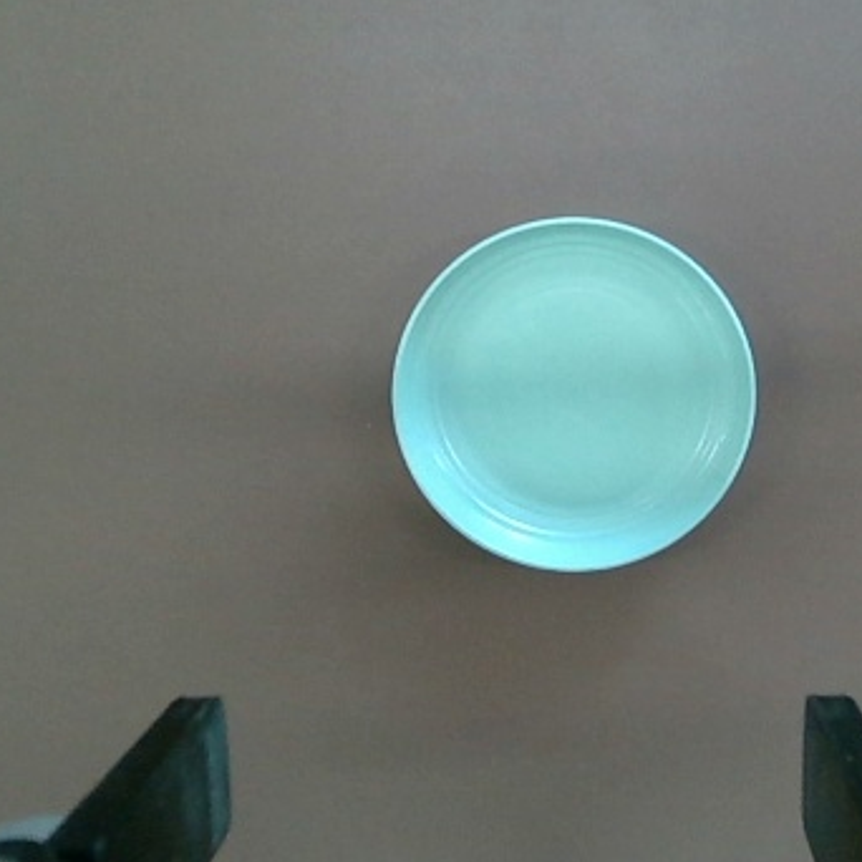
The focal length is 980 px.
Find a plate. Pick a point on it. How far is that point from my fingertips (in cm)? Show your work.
Where the fingertips would meet: at (518, 718), depth: about 16.4 cm
Plate: at (575, 376), depth: about 55.0 cm
Forward = object depth - fingertip depth = 55.0 - 16.4 = 38.6 cm
Right of the fingertips: about 0.8 cm
Down from the fingertips: about -4.7 cm
Straight-line distance = sqrt(forward^2 + right^2 + down^2) = sqrt(38.6^2 + 0.8^2 + (-4.7)^2) = 38.9 cm
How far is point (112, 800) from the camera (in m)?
0.119
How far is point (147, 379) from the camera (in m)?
0.551
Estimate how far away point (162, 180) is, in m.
0.532
